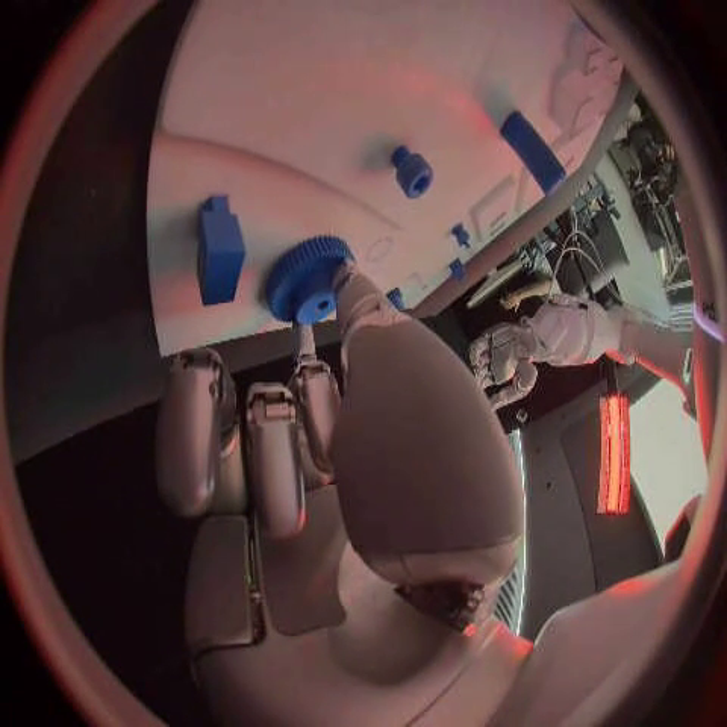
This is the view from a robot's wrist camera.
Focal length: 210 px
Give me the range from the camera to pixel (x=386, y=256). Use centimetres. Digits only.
16.6

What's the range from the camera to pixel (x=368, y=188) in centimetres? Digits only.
8.8

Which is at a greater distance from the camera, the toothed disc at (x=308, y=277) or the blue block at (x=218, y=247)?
toothed disc

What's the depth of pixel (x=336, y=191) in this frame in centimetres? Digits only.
8.2

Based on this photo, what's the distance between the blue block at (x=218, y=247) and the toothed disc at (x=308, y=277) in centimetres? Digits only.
6.3

